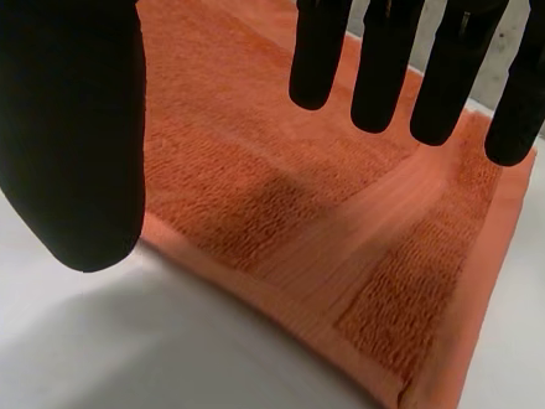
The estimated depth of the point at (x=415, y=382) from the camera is 13.7 centimeters.
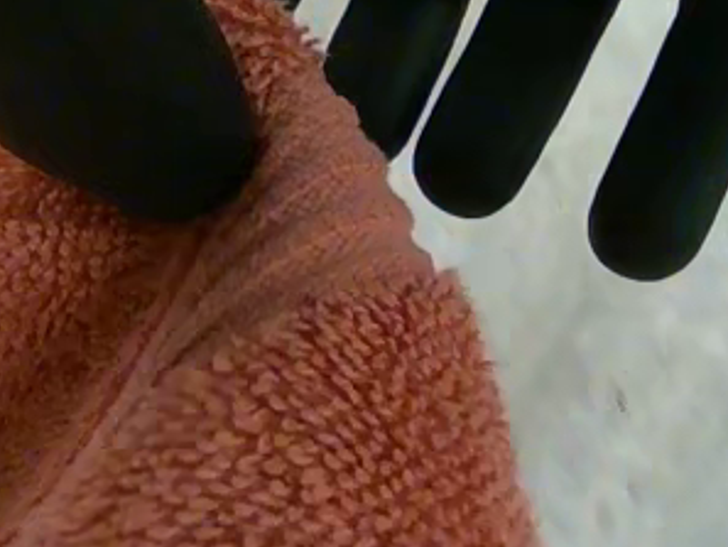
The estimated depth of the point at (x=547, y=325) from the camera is 70.9 centimeters.
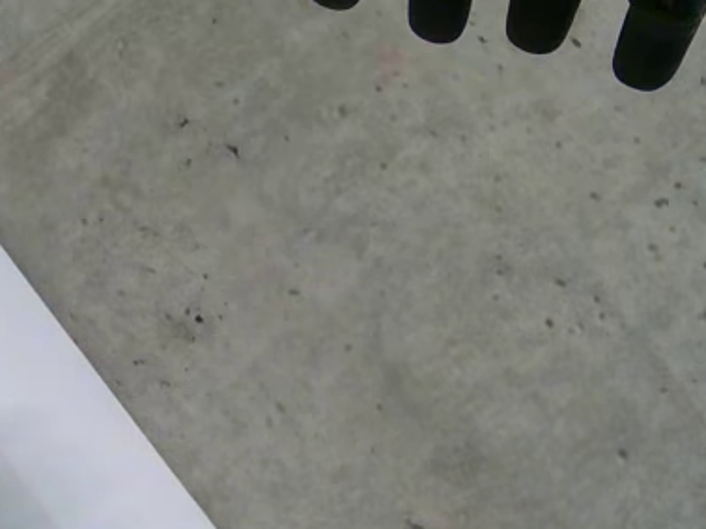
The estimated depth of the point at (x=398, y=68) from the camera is 50.5 centimeters.
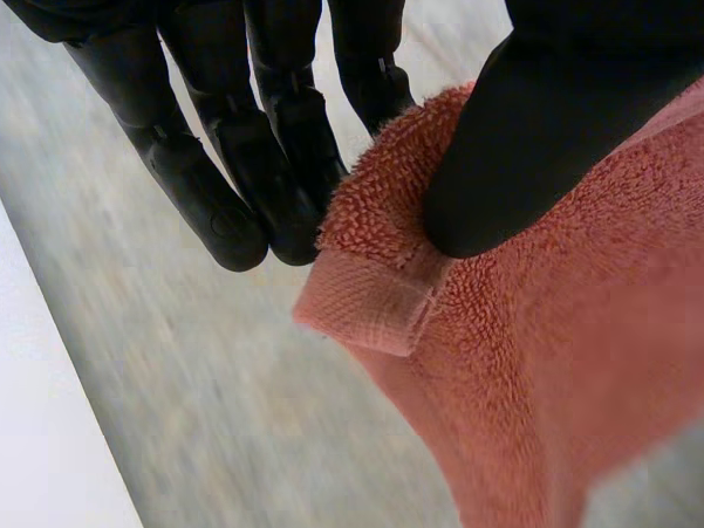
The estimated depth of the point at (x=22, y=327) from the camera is 46.3 centimeters.
